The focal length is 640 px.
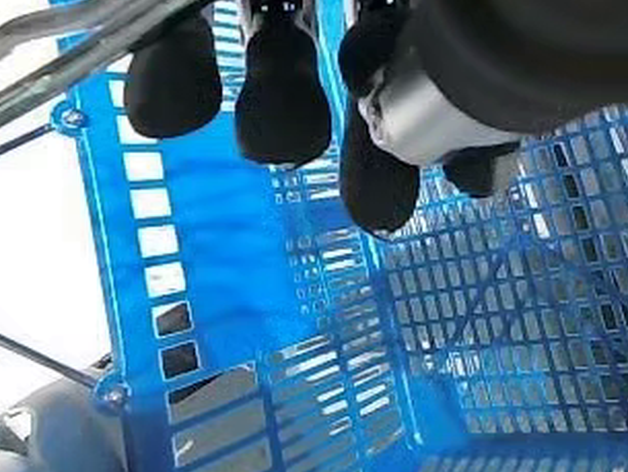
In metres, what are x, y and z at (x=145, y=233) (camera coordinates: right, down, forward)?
(-0.075, -0.001, 0.284)

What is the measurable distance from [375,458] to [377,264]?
128 millimetres

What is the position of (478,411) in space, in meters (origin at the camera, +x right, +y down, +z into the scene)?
(0.105, 0.111, 0.437)

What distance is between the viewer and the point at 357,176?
5.34 inches

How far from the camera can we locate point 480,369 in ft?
1.43

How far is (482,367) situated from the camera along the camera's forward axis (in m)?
0.44

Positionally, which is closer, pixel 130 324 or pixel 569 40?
pixel 569 40

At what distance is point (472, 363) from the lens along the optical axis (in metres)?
0.44

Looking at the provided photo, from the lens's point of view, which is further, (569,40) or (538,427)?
(538,427)

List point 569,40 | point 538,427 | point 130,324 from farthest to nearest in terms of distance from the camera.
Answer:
point 538,427 → point 130,324 → point 569,40

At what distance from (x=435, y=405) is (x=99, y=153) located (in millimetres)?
289

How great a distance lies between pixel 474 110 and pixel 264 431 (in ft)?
0.87

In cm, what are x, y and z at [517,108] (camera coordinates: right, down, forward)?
(2.4, -1.5, 7.6)

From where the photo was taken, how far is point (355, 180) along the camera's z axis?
13.7 cm

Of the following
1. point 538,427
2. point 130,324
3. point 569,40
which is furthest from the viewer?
point 538,427

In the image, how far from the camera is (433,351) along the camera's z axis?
452 millimetres

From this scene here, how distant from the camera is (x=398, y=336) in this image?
463 mm

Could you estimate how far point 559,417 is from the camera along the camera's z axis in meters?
0.41

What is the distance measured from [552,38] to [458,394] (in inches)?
15.92

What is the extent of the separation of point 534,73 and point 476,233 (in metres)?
0.37

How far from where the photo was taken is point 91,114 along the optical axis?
266 millimetres

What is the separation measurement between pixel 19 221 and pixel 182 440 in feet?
1.63
